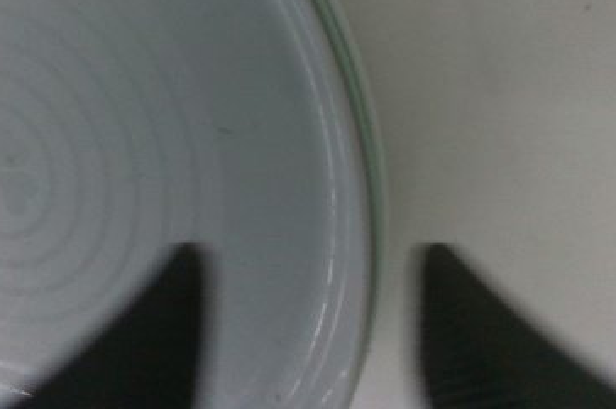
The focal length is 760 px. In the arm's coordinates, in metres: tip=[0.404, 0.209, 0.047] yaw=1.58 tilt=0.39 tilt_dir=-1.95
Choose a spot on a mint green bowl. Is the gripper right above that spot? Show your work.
Mint green bowl: pixel (356, 122)
Spot straight below the gripper: (364, 231)
Offset right in the image ≈ -0.002 m
Offset up in the image ≈ 0.023 m
Image right, in the arm's axes = (cos(yaw), sin(yaw)) = (cos(1.58), sin(1.58)) = (-0.009, 1.000)
Image up, in the arm's axes = (-sin(yaw), cos(yaw)) = (-1.000, -0.009)
Move = offset right * image right + offset up * image up = -0.002 * (-0.009, 1.000) + 0.023 * (-1.000, -0.009) = (-0.023, -0.002) m
Target = tip + move = (0.404, 0.209) + (-0.023, -0.002) = (0.381, 0.207) m
Length of the move = sqrt((-0.023)^2 + (-0.002)^2) = 0.023 m
Lined up (within 0.02 m)? 0.023 >= 0.02, so no
